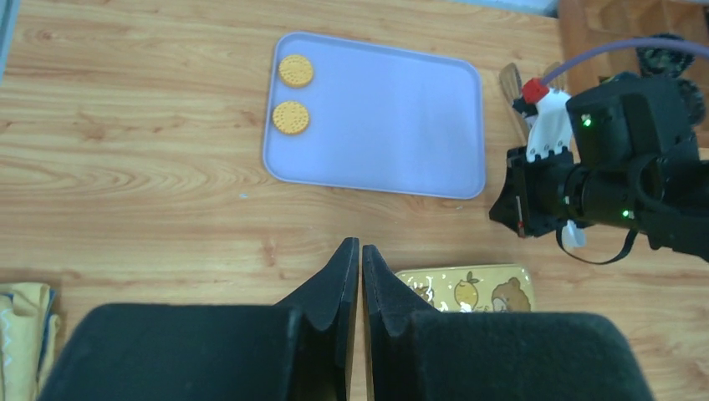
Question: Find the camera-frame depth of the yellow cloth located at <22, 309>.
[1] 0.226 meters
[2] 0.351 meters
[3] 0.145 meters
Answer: [2]

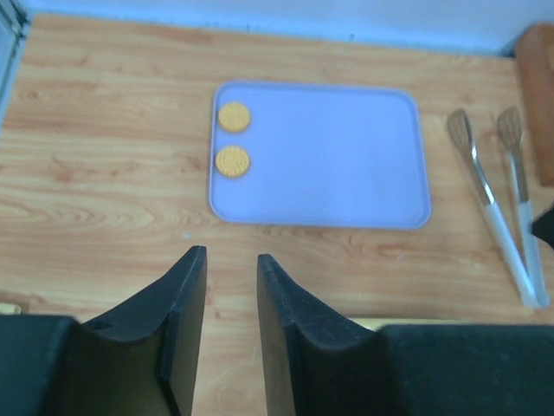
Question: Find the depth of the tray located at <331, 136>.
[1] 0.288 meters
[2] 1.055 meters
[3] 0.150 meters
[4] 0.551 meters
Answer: [4]

